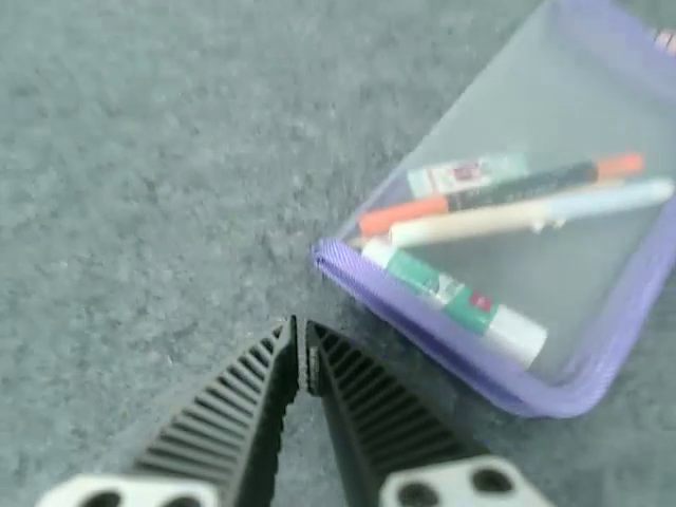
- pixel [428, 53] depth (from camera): 286 mm
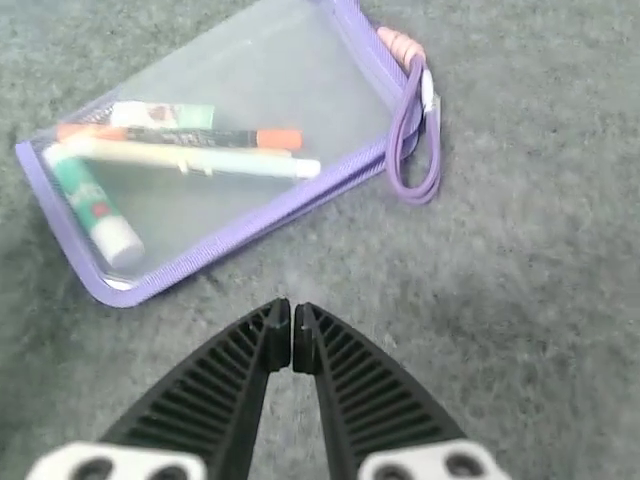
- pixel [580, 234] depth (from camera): 249 mm
